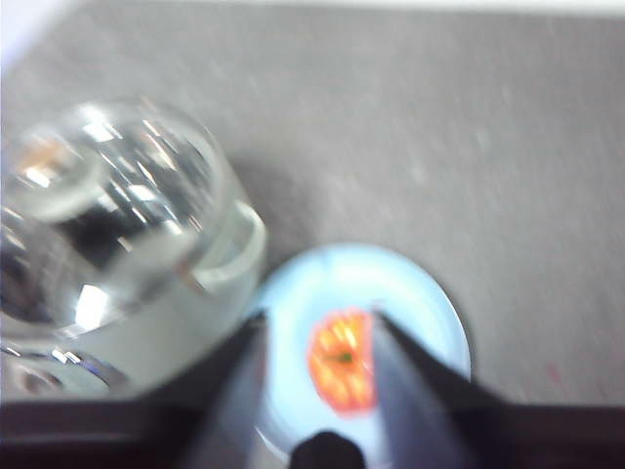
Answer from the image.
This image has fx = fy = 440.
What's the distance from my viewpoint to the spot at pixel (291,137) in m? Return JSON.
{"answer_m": 0.577}
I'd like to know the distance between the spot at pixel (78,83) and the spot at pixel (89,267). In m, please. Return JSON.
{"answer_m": 0.426}
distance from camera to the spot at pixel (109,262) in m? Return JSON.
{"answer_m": 0.468}
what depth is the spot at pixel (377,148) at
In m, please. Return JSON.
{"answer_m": 0.542}
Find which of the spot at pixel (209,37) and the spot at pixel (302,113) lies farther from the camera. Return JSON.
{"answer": "spot at pixel (209,37)"}
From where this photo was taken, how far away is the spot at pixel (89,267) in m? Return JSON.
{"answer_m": 0.446}
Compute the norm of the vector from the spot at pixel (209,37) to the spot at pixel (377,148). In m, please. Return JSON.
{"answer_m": 0.391}
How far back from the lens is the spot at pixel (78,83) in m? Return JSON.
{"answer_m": 0.723}
